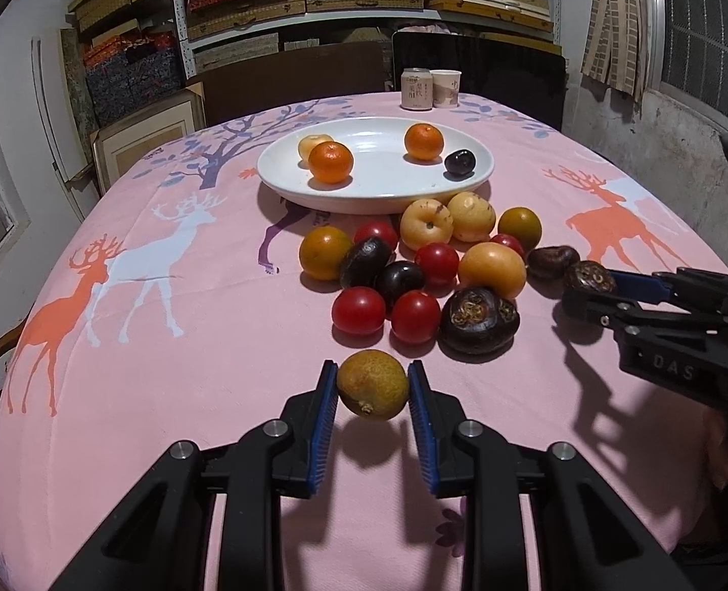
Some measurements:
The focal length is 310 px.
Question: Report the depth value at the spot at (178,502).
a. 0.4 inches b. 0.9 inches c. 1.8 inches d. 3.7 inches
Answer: c.

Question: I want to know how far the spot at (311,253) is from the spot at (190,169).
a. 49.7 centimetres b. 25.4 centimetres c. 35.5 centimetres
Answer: c.

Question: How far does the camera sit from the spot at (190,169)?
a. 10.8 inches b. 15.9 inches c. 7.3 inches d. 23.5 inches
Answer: b.

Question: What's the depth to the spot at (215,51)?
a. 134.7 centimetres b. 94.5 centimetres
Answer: b.

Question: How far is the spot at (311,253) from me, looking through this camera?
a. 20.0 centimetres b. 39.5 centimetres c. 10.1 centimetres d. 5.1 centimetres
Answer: a.

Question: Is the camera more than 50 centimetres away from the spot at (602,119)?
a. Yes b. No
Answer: a.

